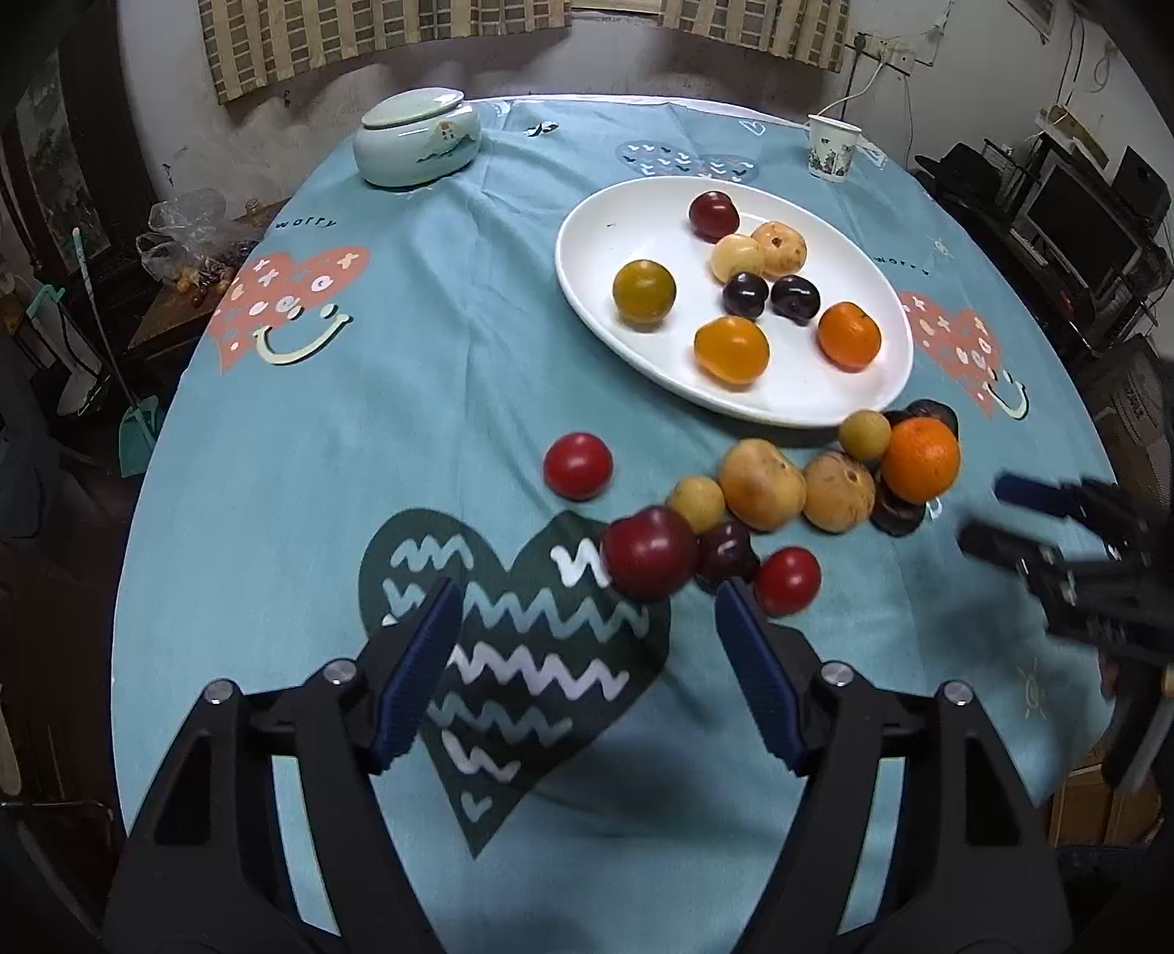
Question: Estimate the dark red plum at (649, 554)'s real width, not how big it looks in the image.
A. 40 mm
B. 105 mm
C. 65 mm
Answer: A. 40 mm

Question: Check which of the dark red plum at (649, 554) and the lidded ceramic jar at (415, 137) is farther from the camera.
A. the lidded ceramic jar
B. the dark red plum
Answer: A. the lidded ceramic jar

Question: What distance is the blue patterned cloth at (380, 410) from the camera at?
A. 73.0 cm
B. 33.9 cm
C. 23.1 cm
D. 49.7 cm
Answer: C. 23.1 cm

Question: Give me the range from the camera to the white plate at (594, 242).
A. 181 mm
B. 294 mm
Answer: B. 294 mm

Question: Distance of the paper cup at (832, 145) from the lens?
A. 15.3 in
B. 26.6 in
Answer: A. 15.3 in

